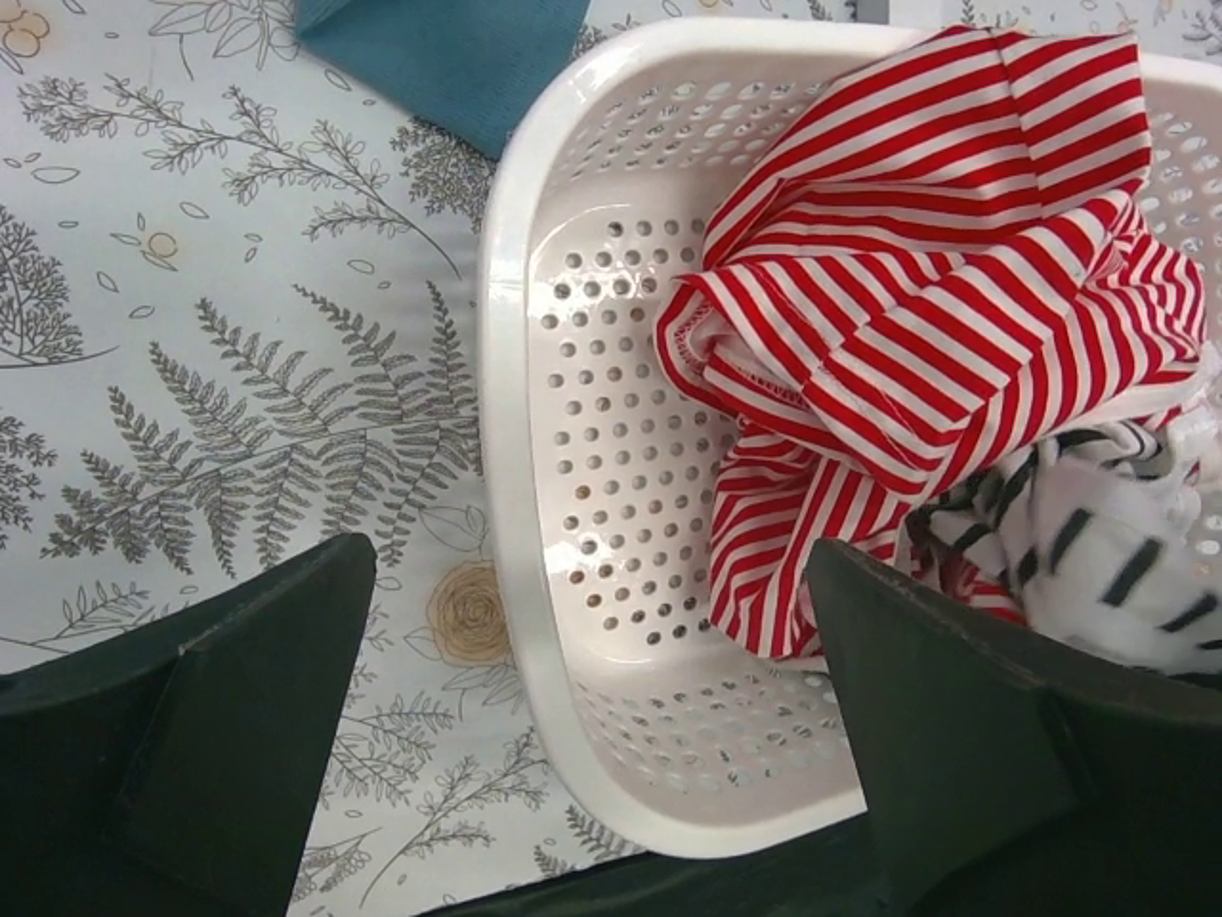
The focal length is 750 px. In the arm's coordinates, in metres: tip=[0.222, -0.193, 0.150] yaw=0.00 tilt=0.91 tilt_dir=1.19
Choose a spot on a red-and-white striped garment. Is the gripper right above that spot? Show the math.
Red-and-white striped garment: at (936, 277)
Going straight down, the gripper lands at: (517, 528)
Offset right in the picture ≈ 0.122 m
Offset up in the picture ≈ 0.069 m
Picture right, in the arm's axes = (cos(yaw), sin(yaw)) = (cos(0.00), sin(0.00)) = (1.000, 0.000)
Picture up, in the arm's axes = (-sin(yaw), cos(yaw)) = (0.000, 1.000)
Move = offset right × picture right + offset up × picture up = 0.122 × (1.000, 0.000) + 0.069 × (0.000, 1.000) = (0.122, 0.069) m
New position = tip + move = (0.222, -0.193) + (0.122, 0.069) = (0.344, -0.124) m
Length of the move = √(0.122² + 0.069²) = 0.140 m
Lined up (within 0.02 m)? 0.140 ≥ 0.02, so no
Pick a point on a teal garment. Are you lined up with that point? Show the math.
Teal garment: at (464, 65)
Going straight down, the gripper lands at: (517, 528)
Offset right in the picture ≈ 0.007 m (measured in the arm's xy plane; from this camera angle, the point appears left of the landing spot)
Offset up in the picture ≈ 0.145 m
Picture right, in the arm's axes = (cos(yaw), sin(yaw)) = (cos(0.00), sin(0.00)) = (1.000, 0.000)
Picture up, in the arm's axes = (-sin(yaw), cos(yaw)) = (0.000, 1.000)
Move = offset right × picture right + offset up × picture up = 0.007 × (1.000, 0.000) + 0.145 × (0.000, 1.000) = (0.007, 0.145) m
New position = tip + move = (0.222, -0.193) + (0.007, 0.145) = (0.229, -0.048) m
Length of the move = √(0.007² + 0.145²) = 0.145 m
Lined up (within 0.02 m)? 0.145 ≥ 0.02, so no
